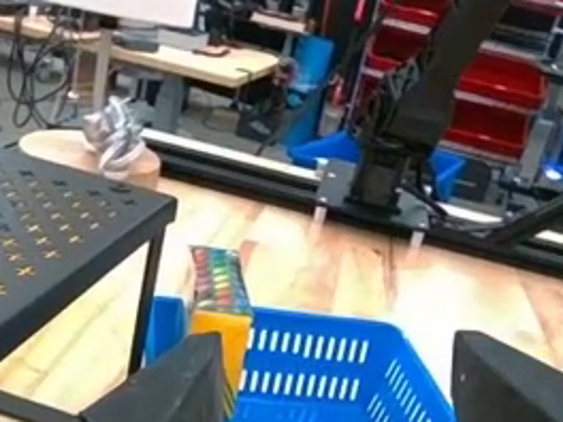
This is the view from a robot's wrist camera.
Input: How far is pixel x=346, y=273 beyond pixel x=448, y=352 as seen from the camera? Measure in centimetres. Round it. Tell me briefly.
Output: 10cm, approximately.
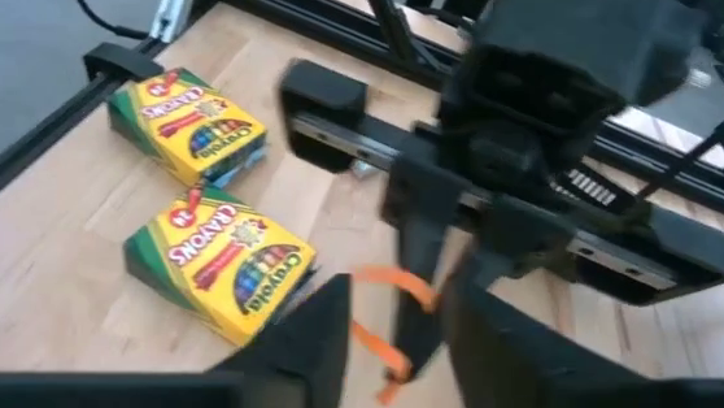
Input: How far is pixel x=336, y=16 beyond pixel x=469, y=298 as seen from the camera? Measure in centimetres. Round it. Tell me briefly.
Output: 42cm, approximately.
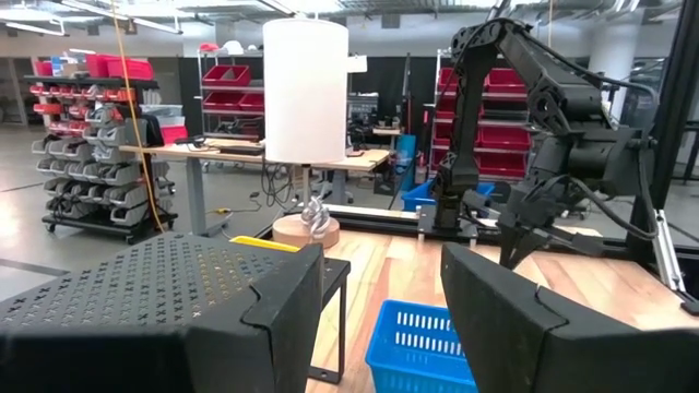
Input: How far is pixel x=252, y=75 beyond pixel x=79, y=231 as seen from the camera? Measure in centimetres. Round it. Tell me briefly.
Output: 179cm, approximately.
